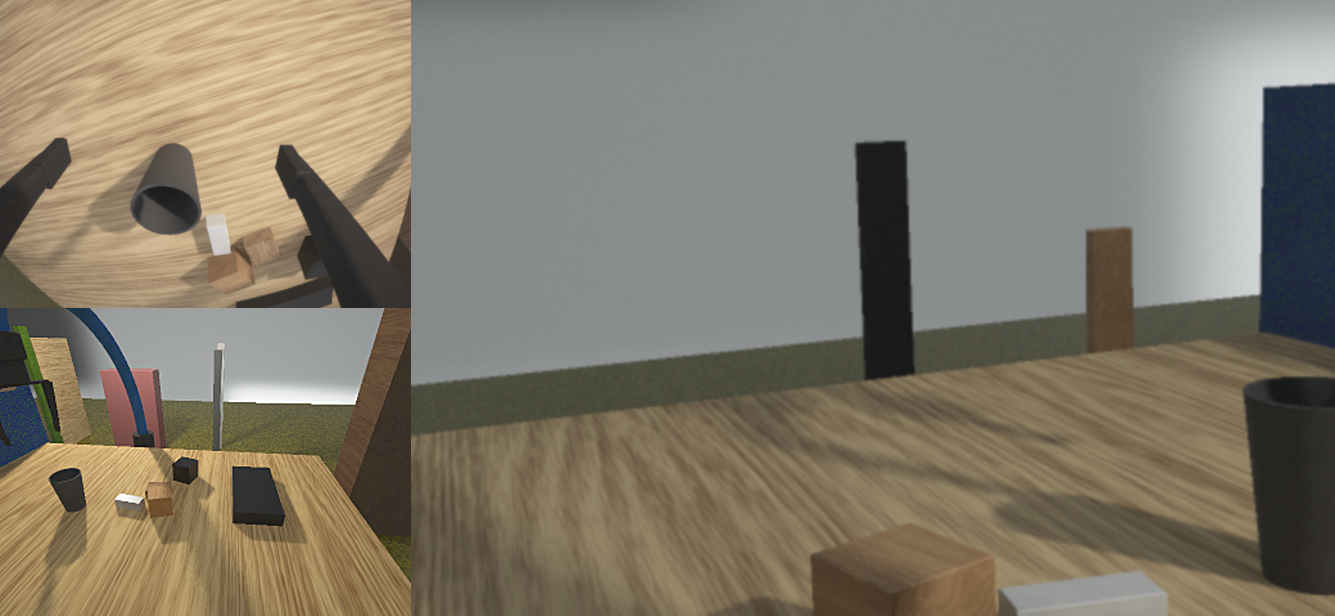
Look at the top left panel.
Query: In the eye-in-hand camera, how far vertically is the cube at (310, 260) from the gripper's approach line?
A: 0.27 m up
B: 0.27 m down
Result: B
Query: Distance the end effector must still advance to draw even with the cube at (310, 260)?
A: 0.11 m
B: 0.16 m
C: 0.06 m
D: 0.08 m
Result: A
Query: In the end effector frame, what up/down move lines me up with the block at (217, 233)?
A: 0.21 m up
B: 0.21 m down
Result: B
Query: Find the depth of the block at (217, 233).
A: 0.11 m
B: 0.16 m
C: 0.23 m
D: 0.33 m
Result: D
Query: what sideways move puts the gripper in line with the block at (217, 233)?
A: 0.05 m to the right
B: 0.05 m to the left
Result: A
